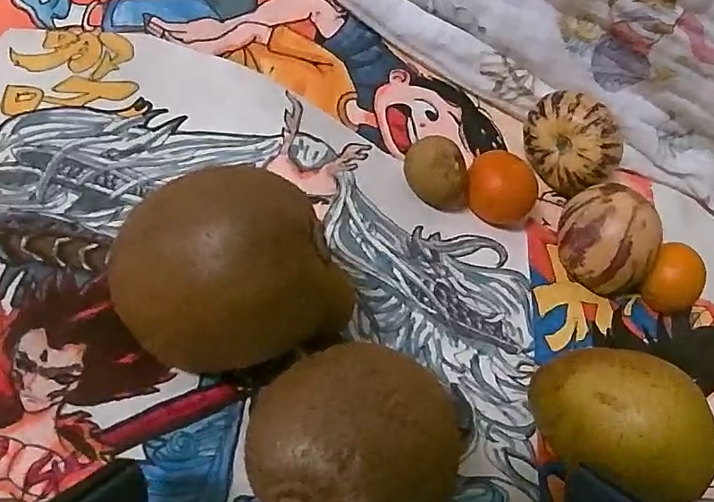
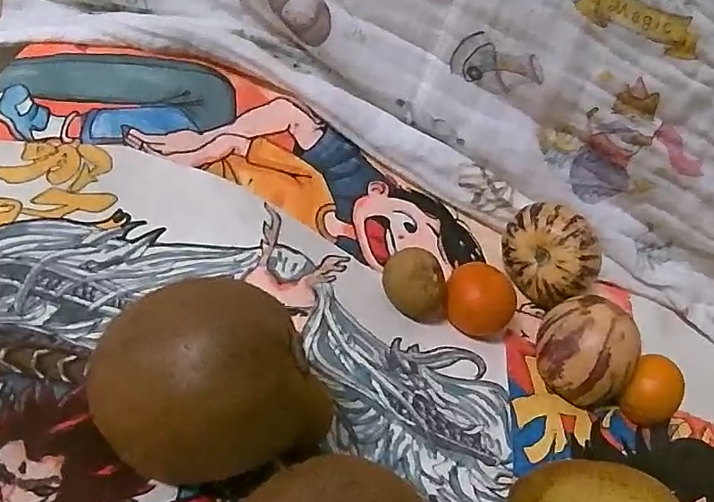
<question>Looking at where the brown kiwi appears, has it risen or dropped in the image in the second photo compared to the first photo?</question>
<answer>dropped</answer>
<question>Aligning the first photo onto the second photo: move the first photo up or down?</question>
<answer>down</answer>
